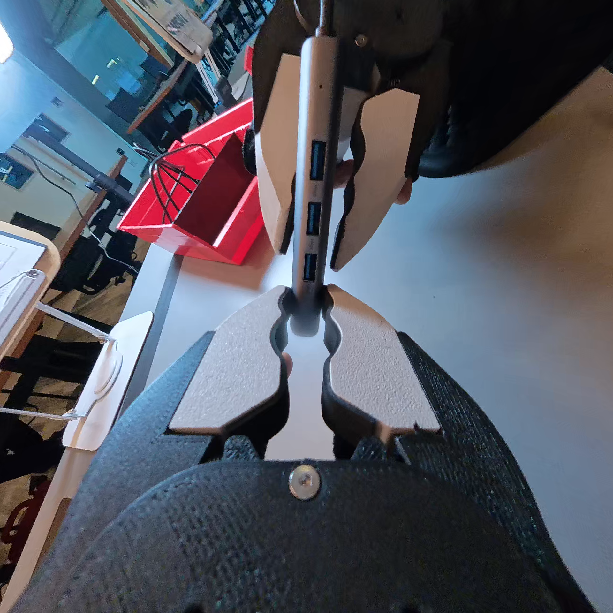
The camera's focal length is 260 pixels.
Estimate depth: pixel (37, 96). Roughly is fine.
About 21 inches
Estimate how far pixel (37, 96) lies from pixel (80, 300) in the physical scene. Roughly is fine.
About 155 inches
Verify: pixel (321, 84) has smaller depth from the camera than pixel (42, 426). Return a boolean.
True
